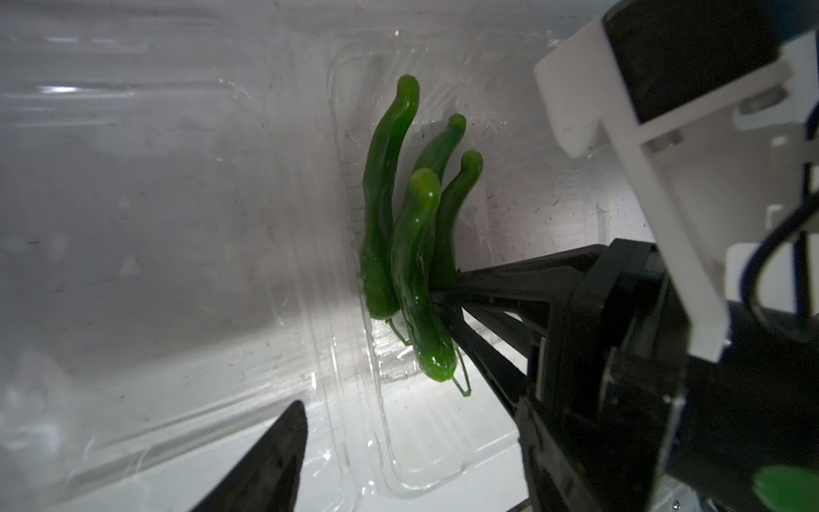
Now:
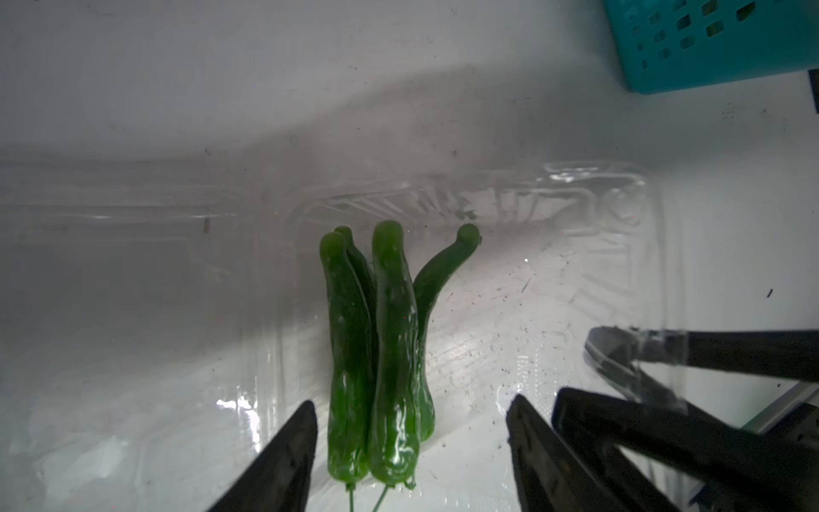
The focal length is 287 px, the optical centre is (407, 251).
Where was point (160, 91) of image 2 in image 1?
out of view
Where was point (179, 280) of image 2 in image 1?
[240, 130]
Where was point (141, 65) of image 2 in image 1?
out of view
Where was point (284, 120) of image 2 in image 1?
out of view
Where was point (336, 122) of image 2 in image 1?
out of view
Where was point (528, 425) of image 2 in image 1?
on the gripper
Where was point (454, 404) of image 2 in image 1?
hidden
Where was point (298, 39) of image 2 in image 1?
out of view
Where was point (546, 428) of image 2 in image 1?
on the gripper
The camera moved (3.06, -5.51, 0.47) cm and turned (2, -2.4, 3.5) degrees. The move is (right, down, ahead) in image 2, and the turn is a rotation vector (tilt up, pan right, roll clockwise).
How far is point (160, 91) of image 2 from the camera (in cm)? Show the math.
Match in image 1: out of view, so can't triangulate
Depth by eye ≈ 12.6 cm
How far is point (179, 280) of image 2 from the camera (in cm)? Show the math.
Match in image 1: (240, 130)
Lens distortion: small, but non-square pixels can throw off triangulation
Depth by eye ≈ 13.2 cm
